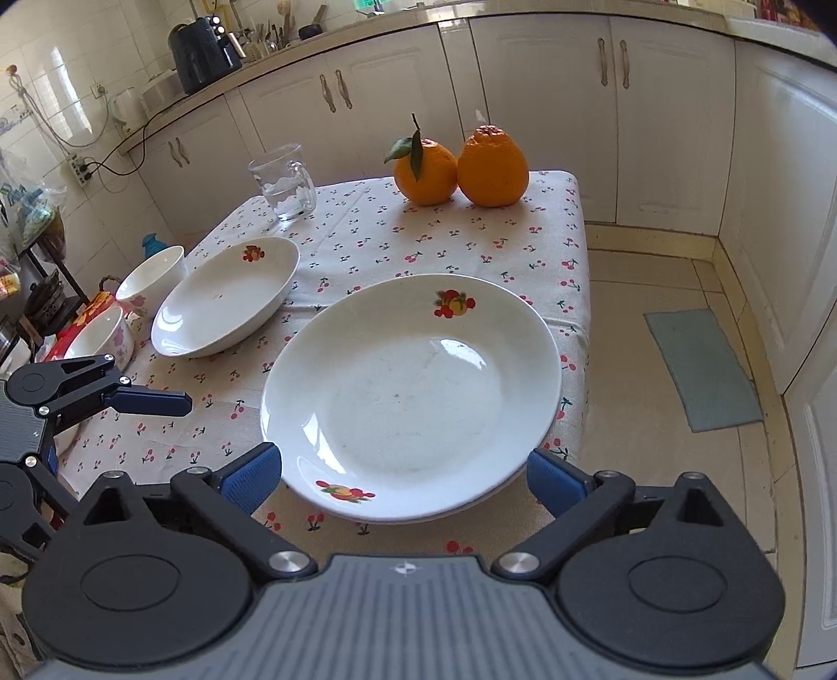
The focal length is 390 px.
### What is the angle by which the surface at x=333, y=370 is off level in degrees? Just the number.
44

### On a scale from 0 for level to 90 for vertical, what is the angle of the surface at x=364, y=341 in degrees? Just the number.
37

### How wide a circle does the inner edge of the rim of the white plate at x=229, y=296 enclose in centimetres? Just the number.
16.9

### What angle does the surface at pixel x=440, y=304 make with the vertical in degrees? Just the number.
46

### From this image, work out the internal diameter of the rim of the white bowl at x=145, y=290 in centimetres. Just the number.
10.0

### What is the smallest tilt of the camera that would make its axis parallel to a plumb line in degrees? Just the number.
47

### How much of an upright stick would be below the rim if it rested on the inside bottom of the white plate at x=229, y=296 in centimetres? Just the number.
3.0

